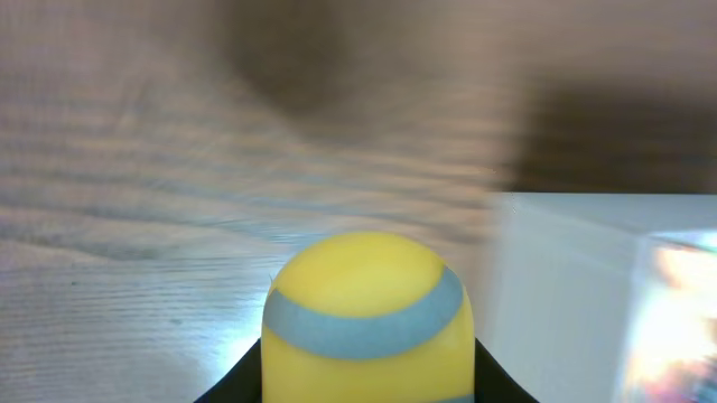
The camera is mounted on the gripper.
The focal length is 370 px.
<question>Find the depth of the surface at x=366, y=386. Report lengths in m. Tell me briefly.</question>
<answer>The estimated depth of the surface at x=366, y=386 from the camera is 0.060 m.</answer>
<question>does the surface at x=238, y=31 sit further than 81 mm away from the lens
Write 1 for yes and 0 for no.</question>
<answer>1</answer>
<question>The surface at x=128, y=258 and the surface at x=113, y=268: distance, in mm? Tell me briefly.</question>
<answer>The Euclidean distance from the surface at x=128, y=258 to the surface at x=113, y=268 measures 8 mm.</answer>
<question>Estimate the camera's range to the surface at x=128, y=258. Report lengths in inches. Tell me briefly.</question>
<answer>The surface at x=128, y=258 has a depth from the camera of 7.1 in.</answer>
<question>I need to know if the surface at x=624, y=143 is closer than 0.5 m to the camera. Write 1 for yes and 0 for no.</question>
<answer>1</answer>
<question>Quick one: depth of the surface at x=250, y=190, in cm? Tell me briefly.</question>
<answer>The range from the camera to the surface at x=250, y=190 is 19.1 cm.</answer>
